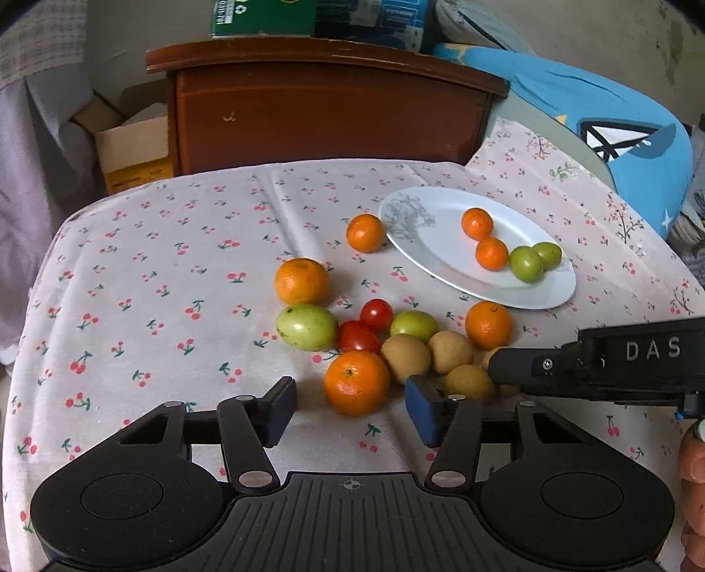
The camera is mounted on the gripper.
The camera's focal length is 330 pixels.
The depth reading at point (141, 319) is 7.2 inches.
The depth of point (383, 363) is 6.2 inches.
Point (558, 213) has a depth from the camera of 14.0 inches.
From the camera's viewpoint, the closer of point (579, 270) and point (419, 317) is point (419, 317).
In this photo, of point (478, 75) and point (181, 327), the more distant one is point (478, 75).
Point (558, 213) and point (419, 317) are 12.2 inches apart.
